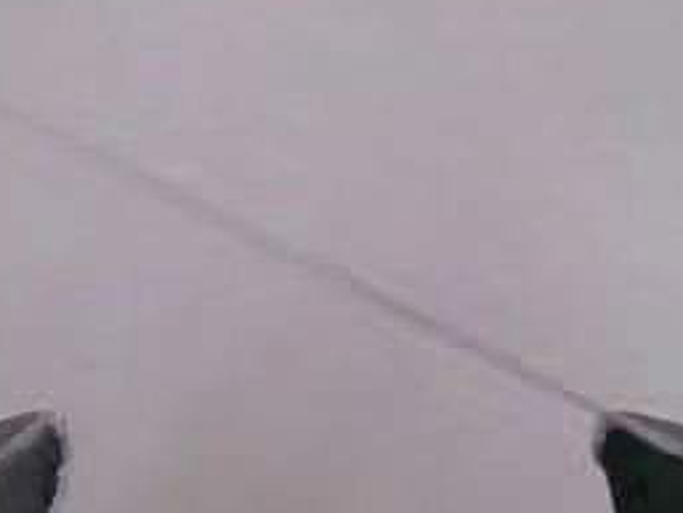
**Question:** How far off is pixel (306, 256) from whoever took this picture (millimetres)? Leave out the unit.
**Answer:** 304

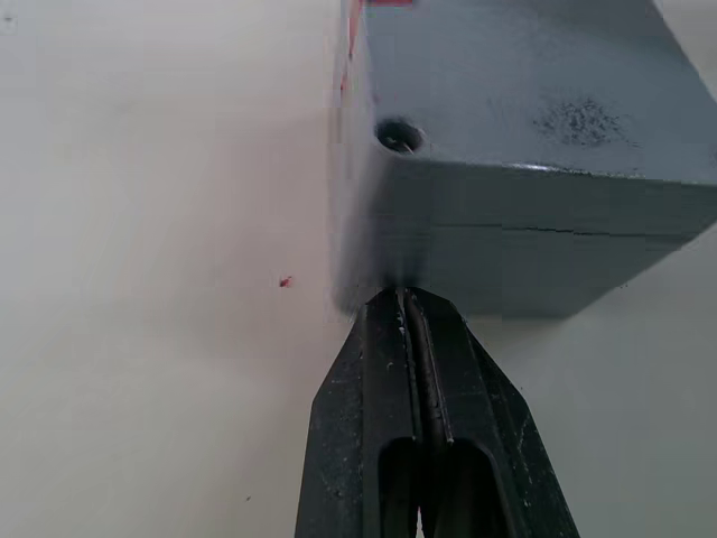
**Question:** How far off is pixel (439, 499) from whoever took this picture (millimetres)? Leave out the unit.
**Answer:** 61

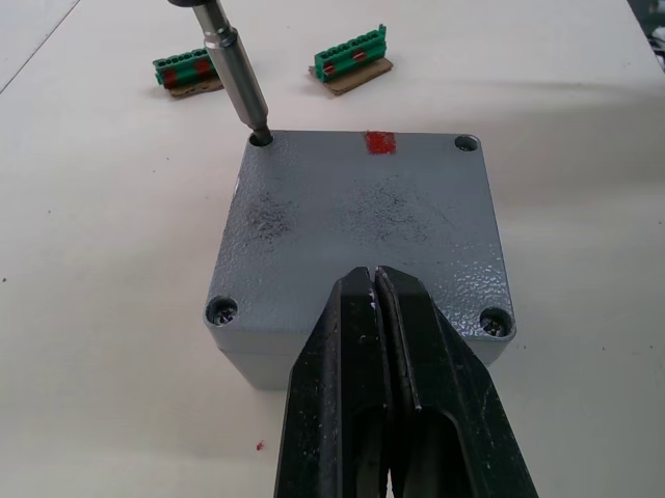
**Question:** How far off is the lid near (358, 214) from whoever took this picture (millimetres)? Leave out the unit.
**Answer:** 107

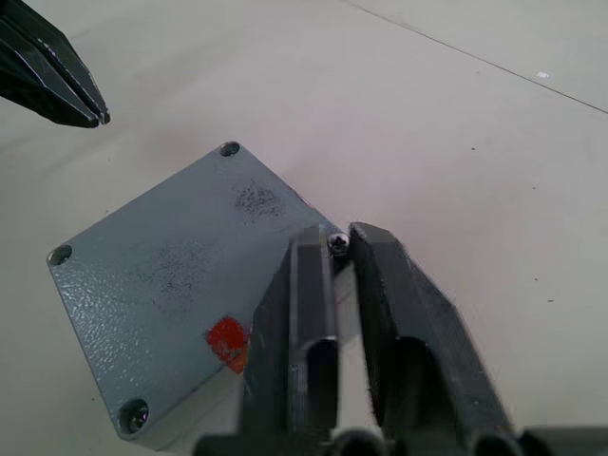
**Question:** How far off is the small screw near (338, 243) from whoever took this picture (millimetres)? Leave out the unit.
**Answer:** 98

